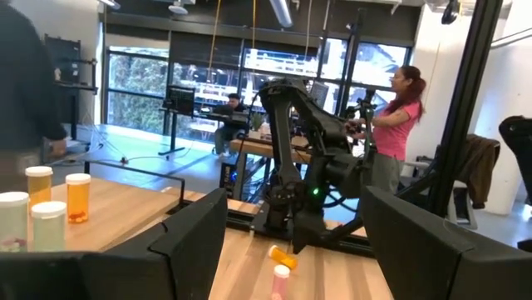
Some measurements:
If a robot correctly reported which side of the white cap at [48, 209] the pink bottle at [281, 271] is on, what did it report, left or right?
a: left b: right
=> b
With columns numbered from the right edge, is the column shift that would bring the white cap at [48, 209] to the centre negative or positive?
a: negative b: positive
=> a
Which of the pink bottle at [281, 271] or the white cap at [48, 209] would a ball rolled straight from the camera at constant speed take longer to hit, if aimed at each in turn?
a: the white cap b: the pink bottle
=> b
